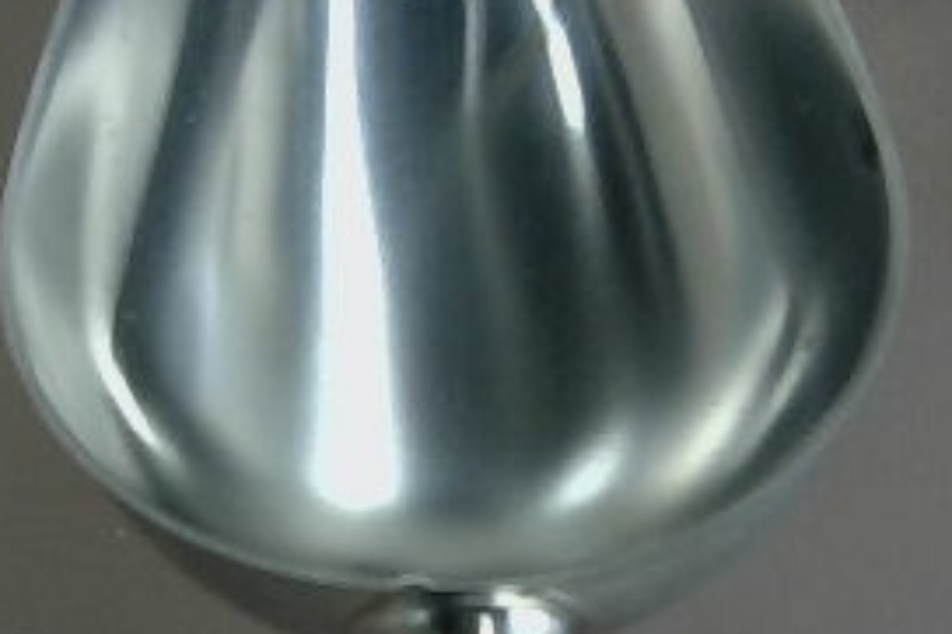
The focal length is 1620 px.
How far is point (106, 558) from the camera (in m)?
0.309
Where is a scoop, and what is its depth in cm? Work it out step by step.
Pixel: (453, 253)
Opposite edges: (23, 371), (714, 563)
Size in the image = √((714 − 23)² + (563 − 371)²) = 717 px
Actual size ≈ 6.8 cm
Distance = focal length × actual size ÷ size in the image = 1620 × 6.8 ÷ 717 = 15.4 cm
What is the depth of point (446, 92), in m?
0.155
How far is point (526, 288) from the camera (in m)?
0.151
